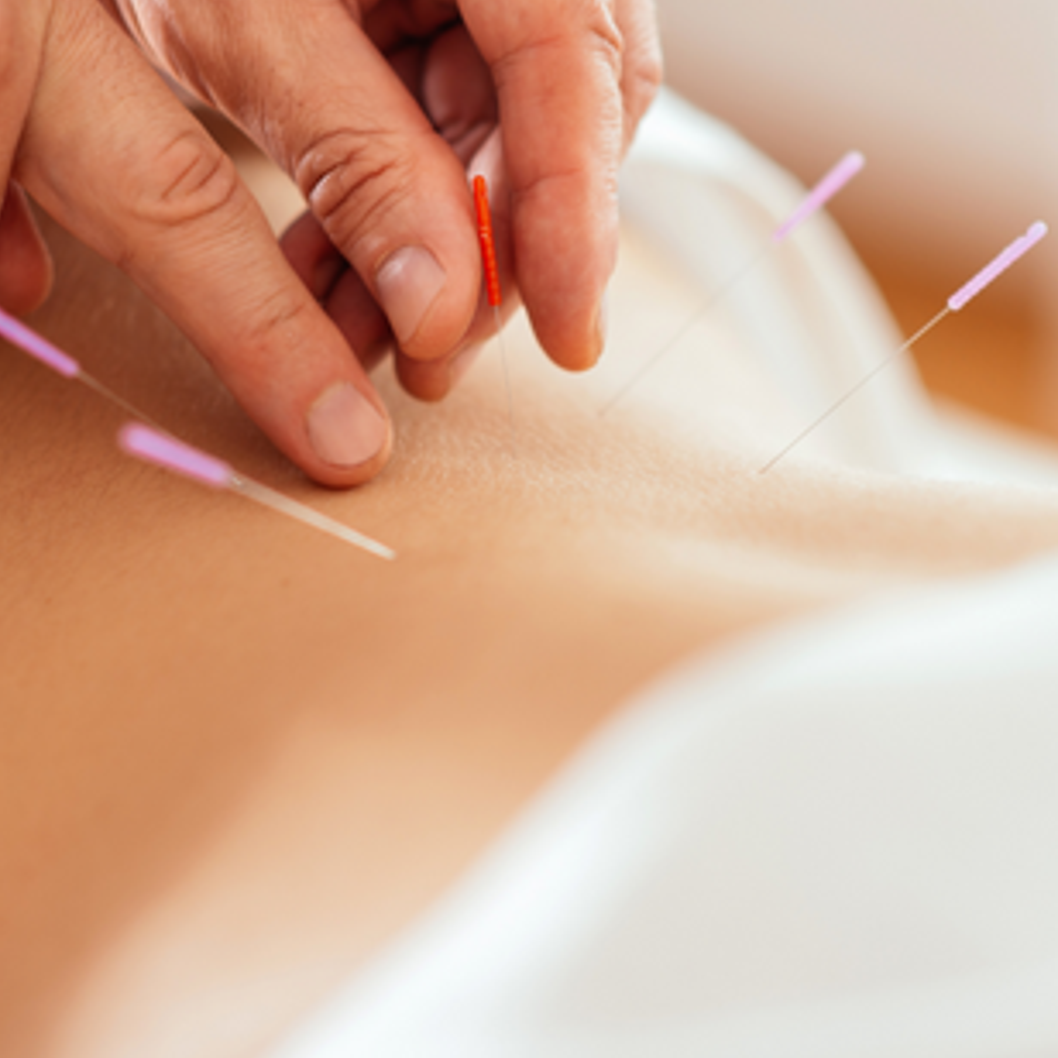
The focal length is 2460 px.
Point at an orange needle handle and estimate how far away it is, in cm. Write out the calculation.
Location: (486, 245)
Opposite edges: (479, 176), (496, 307)
Size in pixels = √((496 - 479)² + (307 - 176)²) = 132 px
Actual size ≈ 1.9 cm
Distance from the camera = focal length × actual size / size in pixels = 2460 × 1.9 / 132 = 35.4 cm
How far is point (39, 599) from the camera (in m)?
0.317
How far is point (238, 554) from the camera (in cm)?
32.0
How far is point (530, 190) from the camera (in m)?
0.367
